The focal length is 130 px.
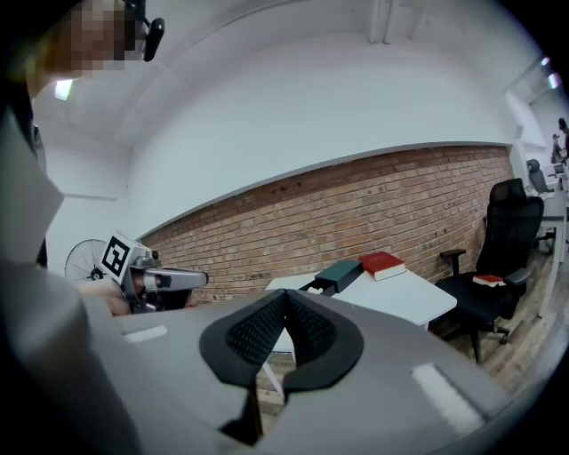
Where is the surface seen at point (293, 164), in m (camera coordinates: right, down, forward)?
(0.049, -0.372, 0.783)

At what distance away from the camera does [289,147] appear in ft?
2.577

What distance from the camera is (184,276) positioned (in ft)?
0.615

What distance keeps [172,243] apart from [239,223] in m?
0.998

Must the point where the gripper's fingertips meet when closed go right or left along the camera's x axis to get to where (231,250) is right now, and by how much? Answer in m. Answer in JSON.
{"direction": "left", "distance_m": 0.444}

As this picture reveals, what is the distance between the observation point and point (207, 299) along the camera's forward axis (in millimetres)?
1153

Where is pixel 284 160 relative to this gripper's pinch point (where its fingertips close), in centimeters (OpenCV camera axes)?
(-0.5, -46.2, 68.9)

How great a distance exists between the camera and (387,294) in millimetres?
423

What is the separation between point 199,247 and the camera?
1.152m

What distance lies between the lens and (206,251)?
44.44 inches

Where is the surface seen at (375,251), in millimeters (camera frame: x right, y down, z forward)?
(610, 176, 807)

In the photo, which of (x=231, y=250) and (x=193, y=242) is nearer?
(x=231, y=250)

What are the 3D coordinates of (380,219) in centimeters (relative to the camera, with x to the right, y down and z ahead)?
(64.1, -3.6, 79.5)

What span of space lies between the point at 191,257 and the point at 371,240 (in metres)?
1.597

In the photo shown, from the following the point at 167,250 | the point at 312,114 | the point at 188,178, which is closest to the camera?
the point at 312,114

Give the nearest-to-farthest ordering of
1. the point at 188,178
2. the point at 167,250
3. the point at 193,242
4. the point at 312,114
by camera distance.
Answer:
the point at 312,114 < the point at 188,178 < the point at 193,242 < the point at 167,250

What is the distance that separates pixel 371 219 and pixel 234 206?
1.024 meters

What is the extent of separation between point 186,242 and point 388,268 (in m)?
1.660

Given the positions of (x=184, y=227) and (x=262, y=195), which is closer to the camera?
(x=262, y=195)

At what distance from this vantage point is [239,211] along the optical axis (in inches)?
40.67

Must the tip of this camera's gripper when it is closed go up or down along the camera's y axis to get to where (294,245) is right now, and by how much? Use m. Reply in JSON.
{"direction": "down", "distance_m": 0.091}

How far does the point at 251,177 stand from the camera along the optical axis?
0.850 m

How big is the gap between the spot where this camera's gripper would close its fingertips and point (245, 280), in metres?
1.061

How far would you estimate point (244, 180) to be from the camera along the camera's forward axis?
86.3 centimetres

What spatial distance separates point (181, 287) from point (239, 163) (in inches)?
34.97

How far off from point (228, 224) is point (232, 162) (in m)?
0.492

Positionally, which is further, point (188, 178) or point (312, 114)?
point (188, 178)
